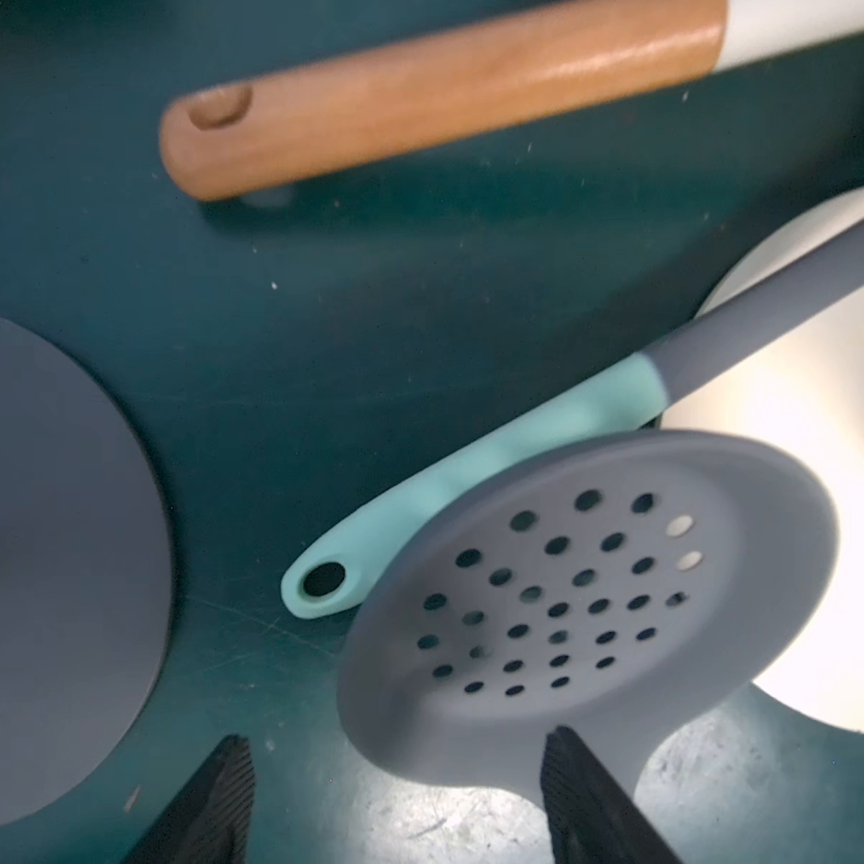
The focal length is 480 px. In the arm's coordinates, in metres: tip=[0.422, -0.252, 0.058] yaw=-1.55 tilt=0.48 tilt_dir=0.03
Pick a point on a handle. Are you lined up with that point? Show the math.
Handle: pixel (615, 400)
Where the gripper would land: (395, 657)
Error right in the picture ≈ 0.052 m
Error up in the picture ≈ 0.065 m
Picture right, in the arm's axes = (cos(yaw), sin(yaw)) = (cos(-1.55), sin(-1.55)) = (0.021, -1.000)
Picture up, in the arm's axes = (-sin(yaw), cos(yaw)) = (1.000, 0.021)
Move = error right × picture right + error up × picture up = 0.052 × (0.021, -1.000) + 0.065 × (1.000, 0.021) = (0.066, -0.051) m
Target = tip + move = (0.422, -0.252) + (0.066, -0.051) = (0.488, -0.303) m
Length of the move = √(0.066² + (-0.051)²) = 0.083 m
Lined up (within 0.02 m)? 0.083 ≥ 0.02, so no
